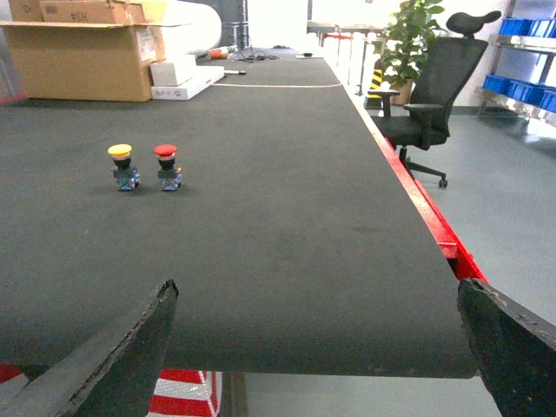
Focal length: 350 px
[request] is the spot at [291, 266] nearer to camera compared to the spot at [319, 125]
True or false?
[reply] True
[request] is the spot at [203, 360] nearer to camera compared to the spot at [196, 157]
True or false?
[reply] True
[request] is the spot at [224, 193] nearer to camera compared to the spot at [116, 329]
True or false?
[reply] False
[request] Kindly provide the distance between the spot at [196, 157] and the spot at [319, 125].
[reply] Roughly 15.6 inches
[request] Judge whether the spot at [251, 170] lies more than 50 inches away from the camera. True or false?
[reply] False
